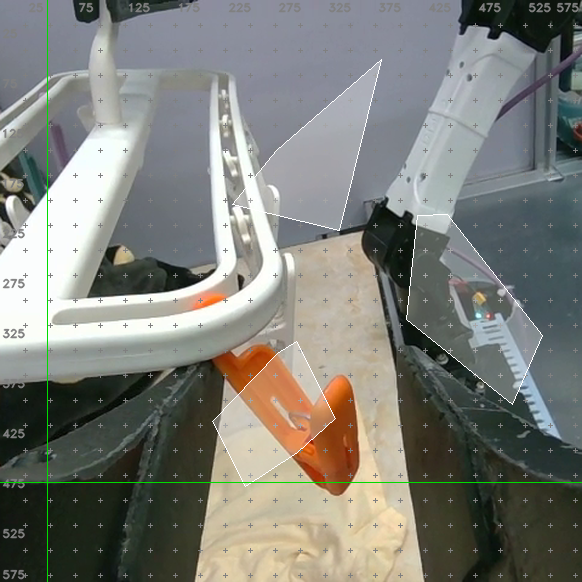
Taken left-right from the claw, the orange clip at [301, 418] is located 0.2 cm to the left.
